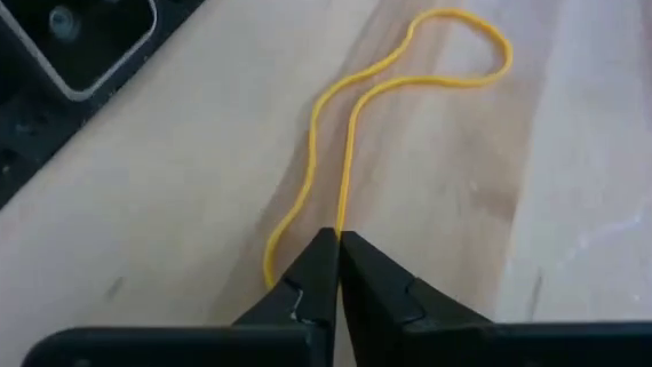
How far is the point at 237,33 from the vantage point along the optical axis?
0.442 ft

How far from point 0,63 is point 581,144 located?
18.1cm

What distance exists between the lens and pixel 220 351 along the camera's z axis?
33mm

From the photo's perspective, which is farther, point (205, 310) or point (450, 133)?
point (450, 133)

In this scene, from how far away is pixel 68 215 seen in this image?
0.103 meters

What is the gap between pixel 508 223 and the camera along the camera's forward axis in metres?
0.112

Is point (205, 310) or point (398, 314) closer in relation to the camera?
point (398, 314)

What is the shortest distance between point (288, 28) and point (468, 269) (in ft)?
0.338

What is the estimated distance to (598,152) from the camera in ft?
0.410

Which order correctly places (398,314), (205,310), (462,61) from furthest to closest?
(462,61), (205,310), (398,314)

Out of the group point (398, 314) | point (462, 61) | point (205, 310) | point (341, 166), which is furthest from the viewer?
point (462, 61)

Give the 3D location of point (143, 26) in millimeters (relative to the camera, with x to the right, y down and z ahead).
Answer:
(-63, -54, 127)

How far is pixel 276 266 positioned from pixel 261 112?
5.1 cm

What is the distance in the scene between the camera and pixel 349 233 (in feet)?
0.337

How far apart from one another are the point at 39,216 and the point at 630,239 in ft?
0.562

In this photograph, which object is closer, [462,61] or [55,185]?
[55,185]

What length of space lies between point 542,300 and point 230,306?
0.084m

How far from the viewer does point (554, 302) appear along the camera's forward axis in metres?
0.102

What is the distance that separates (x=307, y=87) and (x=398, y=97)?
0.032 m

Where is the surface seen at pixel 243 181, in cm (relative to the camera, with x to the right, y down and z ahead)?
(-2.5, -0.1, 11.2)

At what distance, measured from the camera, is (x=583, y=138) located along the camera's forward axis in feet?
0.417

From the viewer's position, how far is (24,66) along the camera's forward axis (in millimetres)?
100

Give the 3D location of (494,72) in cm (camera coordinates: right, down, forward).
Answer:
(6.1, -4.0, 13.7)
